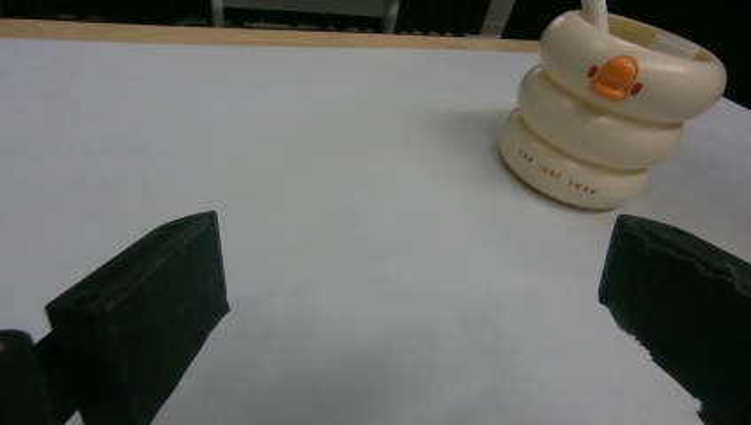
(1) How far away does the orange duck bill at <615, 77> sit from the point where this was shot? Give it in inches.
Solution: 7.7
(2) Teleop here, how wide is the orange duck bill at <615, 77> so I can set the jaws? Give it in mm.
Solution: 16
